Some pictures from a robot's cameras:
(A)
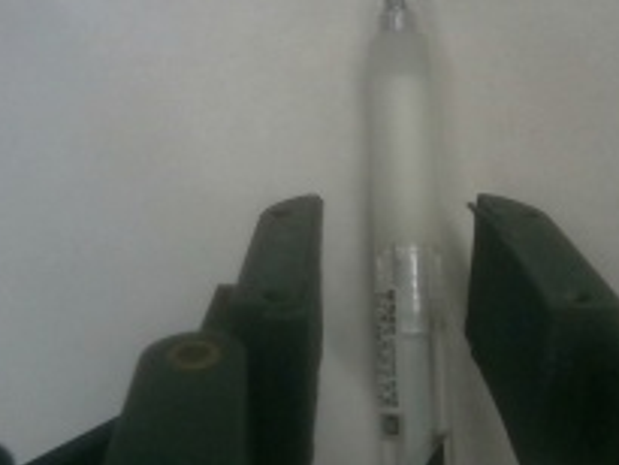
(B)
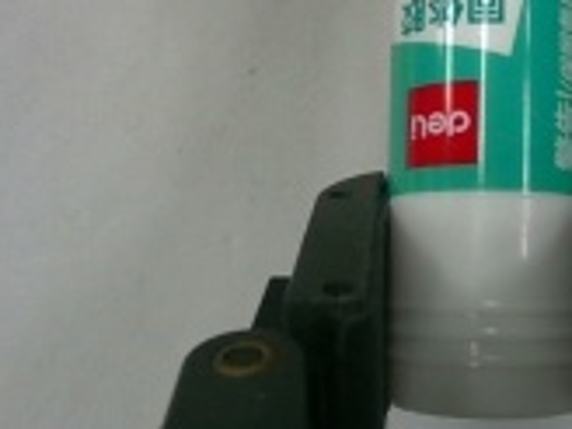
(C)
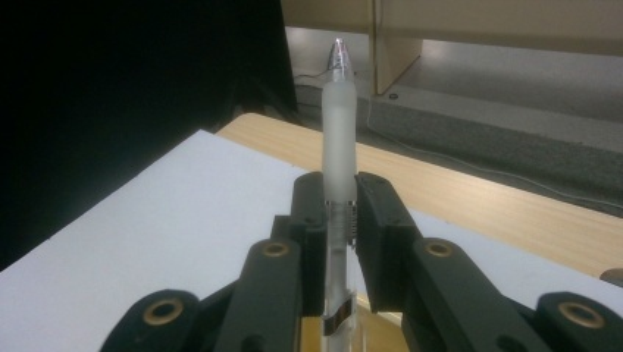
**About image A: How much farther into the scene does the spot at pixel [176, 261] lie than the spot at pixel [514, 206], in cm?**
3.5

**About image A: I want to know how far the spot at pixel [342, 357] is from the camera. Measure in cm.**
11.8

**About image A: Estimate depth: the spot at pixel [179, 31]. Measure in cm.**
13.2

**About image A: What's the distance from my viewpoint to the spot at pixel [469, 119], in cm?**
12.2

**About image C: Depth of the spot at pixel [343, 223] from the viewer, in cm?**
9.0

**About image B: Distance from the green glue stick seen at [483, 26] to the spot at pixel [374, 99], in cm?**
7.8

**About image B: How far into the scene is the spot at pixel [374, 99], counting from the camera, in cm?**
15.6

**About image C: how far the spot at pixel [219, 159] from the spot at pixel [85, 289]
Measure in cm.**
21.7

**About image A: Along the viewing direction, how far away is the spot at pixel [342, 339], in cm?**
11.9

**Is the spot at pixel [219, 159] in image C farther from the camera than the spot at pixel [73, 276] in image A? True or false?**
True.

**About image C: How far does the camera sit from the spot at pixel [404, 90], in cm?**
177.3

